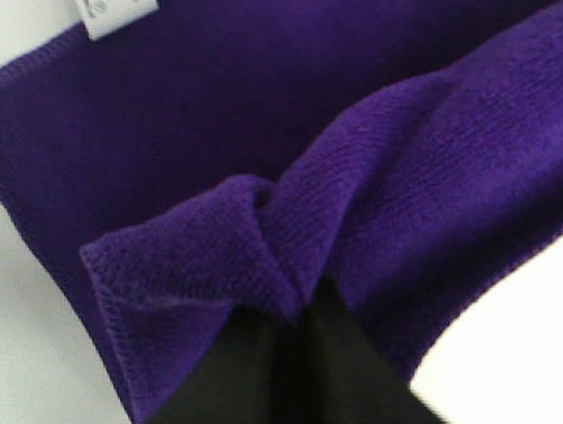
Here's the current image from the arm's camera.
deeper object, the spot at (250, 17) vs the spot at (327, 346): the spot at (250, 17)
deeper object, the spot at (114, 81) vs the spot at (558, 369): the spot at (558, 369)
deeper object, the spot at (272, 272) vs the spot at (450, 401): the spot at (450, 401)
